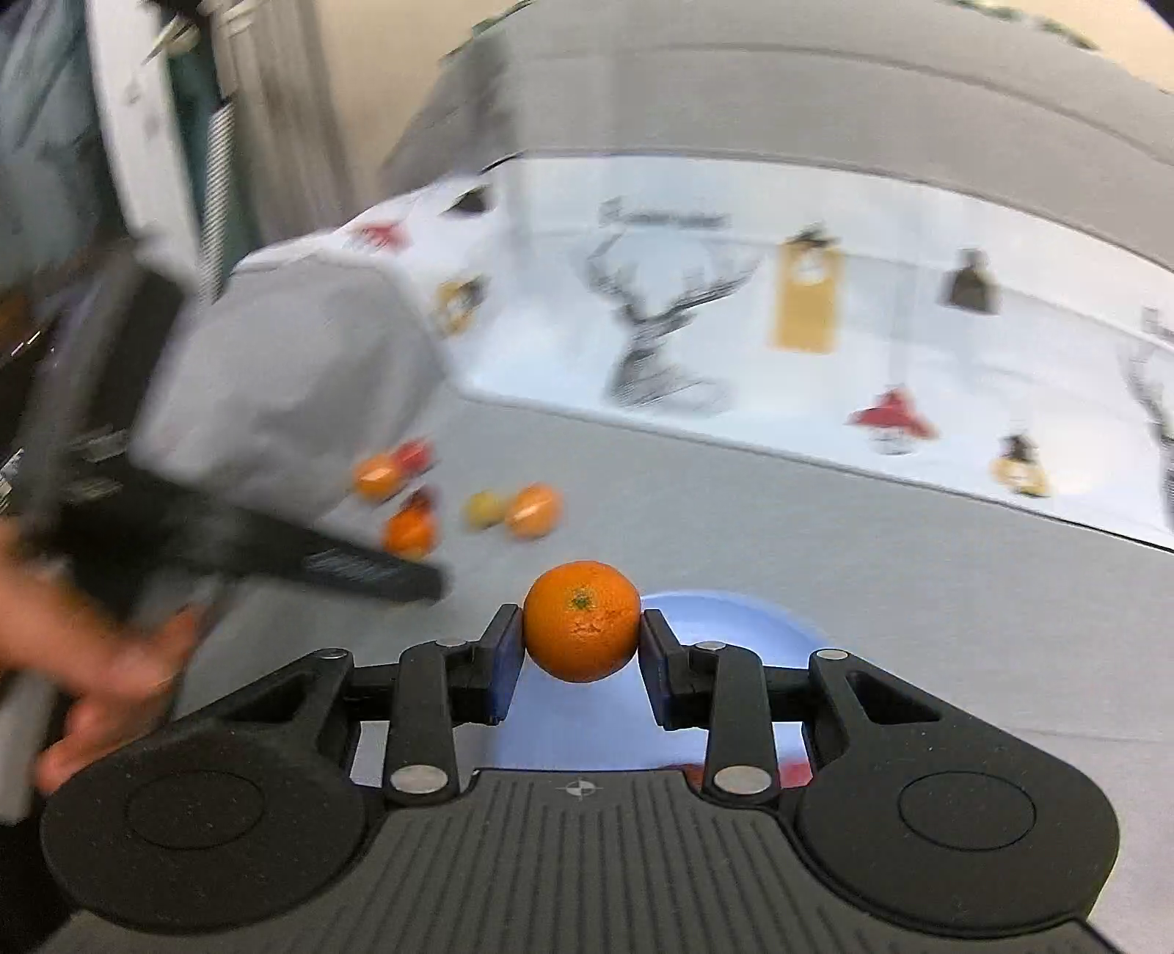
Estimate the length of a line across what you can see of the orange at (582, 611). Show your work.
True size ≈ 3.3 cm
Endpoints: (582, 561), (582, 682)
Apparent size = 682 - 561 = 121 px
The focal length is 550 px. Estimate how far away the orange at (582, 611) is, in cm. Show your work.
Depth = focal length * true size / apparent size = 550 * 3.3 / 121 = 15.0 cm
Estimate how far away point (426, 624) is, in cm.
35.8
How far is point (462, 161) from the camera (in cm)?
65.1
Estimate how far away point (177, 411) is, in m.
0.314
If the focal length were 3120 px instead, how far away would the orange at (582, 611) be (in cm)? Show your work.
Depth = focal length * true size / apparent size = 3120 * 3.3 / 121 = 85.1 cm
